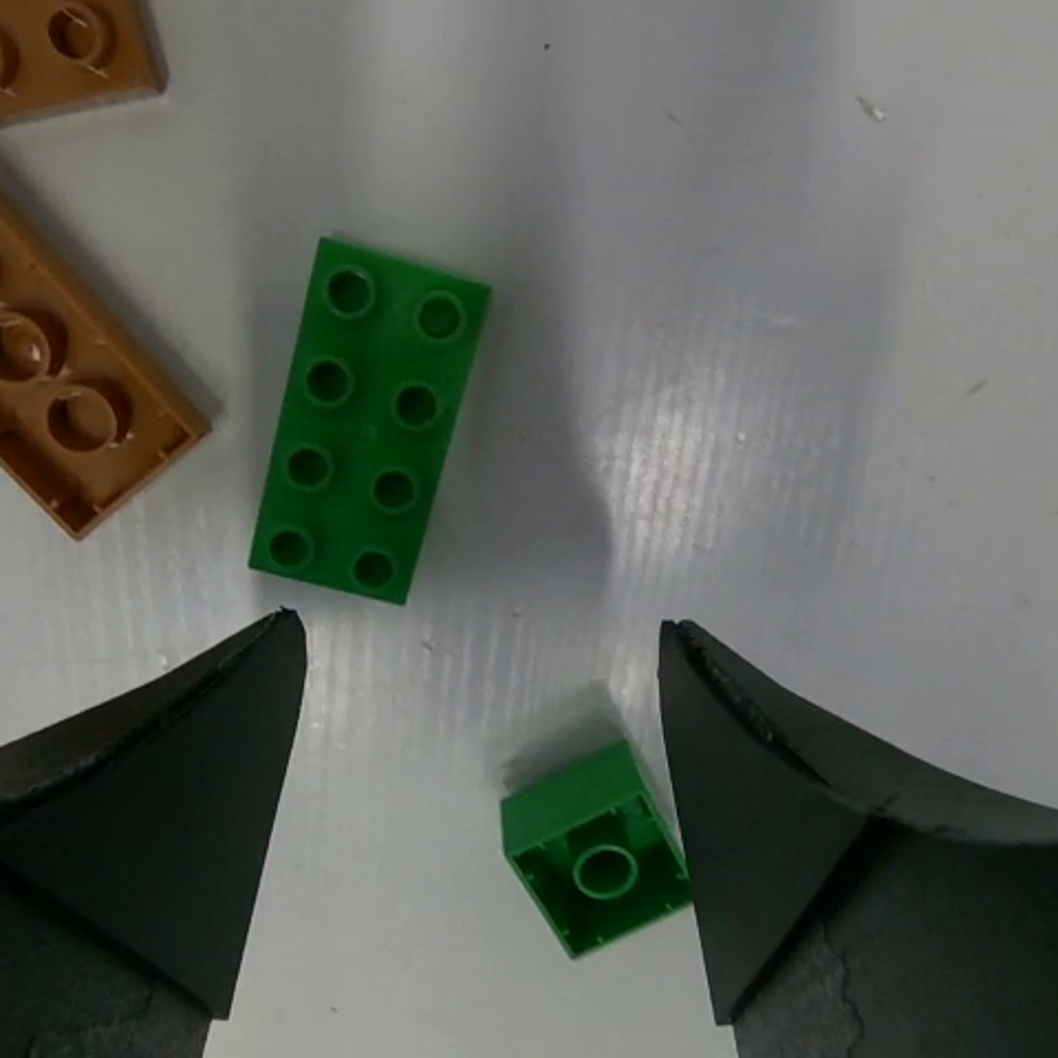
Question: Need to know how long the green two-by-four brick at (369, 417) is before moving on.
Answer: ~2.5 inches.

Question: width of the green two-by-four brick at (369, 417)?
Answer: ~1.2 inches.

Question: Estimate the true distance between the green two-by-four brick at (369, 417) and the small green brick at (596, 849).
Answer: ~3.8 inches.

